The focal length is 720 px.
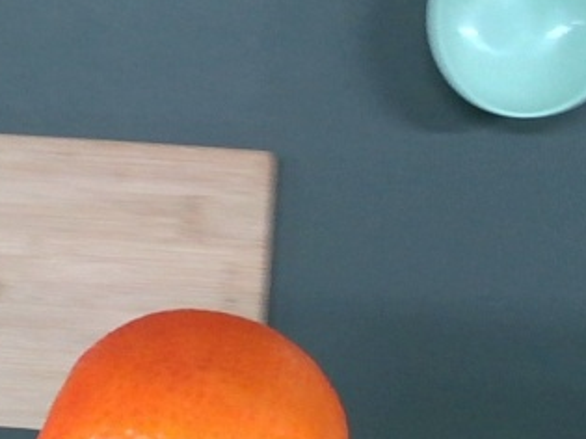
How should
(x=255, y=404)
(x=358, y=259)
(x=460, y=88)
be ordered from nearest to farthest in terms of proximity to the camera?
(x=255, y=404) → (x=460, y=88) → (x=358, y=259)

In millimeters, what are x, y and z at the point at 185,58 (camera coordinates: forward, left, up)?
(539, 81, 118)

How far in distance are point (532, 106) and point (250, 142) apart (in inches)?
7.94

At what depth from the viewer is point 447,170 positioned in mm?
563

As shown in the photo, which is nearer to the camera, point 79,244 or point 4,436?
point 79,244

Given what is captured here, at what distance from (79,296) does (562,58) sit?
0.397 metres

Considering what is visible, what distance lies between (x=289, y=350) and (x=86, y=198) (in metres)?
0.421

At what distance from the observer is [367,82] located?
54.8cm

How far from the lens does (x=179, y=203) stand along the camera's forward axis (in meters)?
0.544

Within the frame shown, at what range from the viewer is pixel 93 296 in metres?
0.555

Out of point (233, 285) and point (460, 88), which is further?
point (233, 285)

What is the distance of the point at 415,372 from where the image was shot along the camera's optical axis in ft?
1.941

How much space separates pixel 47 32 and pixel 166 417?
470 mm

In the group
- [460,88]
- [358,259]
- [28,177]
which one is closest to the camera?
[460,88]

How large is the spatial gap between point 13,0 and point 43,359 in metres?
0.275

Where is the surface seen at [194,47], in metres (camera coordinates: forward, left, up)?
(0.538, 0.073, 0.126)

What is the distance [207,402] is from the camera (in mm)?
126

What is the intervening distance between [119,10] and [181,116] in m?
0.087

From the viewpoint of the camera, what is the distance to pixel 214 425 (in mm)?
123

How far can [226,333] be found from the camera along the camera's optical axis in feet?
0.485

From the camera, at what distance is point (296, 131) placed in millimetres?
552

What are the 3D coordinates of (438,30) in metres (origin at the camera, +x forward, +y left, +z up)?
(0.502, -0.096, 0.126)

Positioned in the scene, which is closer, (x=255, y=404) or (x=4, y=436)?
(x=255, y=404)
